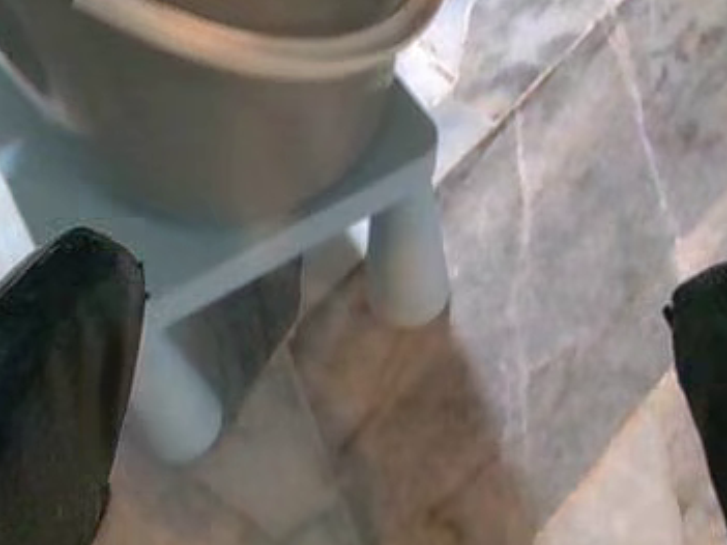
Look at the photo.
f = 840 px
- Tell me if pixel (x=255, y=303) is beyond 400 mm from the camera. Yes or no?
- Yes.
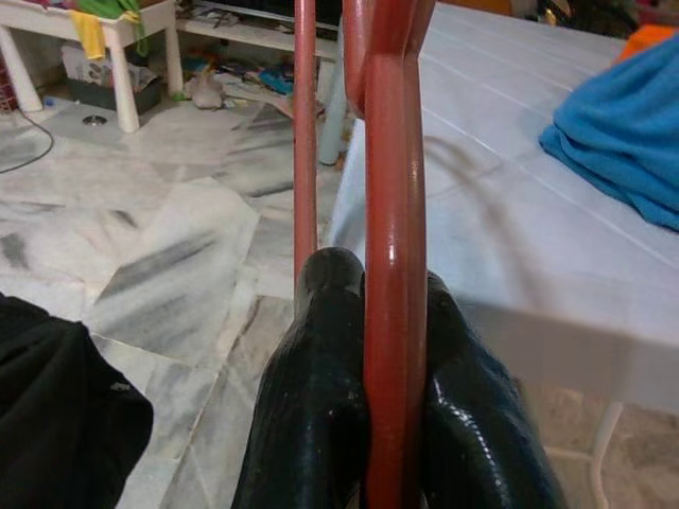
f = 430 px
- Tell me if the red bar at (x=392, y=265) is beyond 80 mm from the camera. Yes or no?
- No.
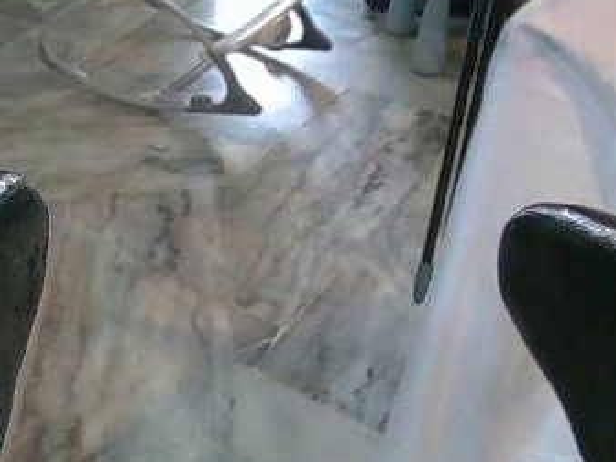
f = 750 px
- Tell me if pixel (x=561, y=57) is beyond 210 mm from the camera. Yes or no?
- Yes.
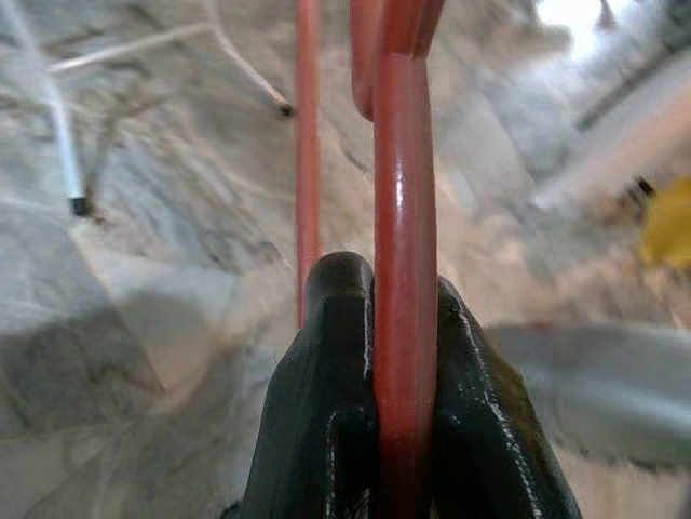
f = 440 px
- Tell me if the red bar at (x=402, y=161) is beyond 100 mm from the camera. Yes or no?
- No.
